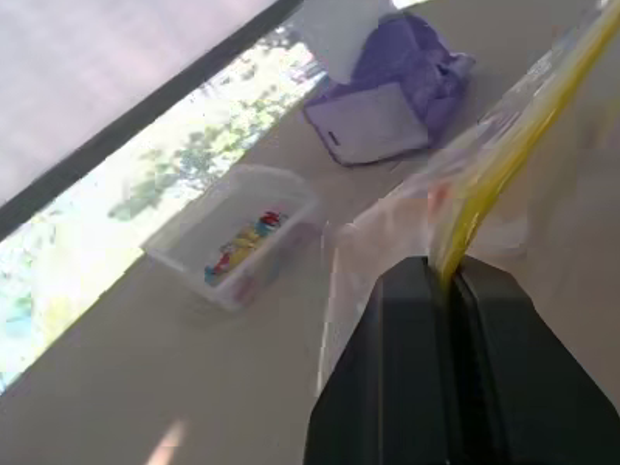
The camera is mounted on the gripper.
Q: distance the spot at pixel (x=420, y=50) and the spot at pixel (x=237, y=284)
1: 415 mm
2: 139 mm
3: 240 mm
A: 3
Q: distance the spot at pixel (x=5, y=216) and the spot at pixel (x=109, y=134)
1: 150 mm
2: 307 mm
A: 1
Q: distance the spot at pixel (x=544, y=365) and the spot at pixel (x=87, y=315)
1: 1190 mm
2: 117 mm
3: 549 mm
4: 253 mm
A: 3
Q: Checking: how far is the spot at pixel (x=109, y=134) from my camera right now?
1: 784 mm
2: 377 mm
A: 1
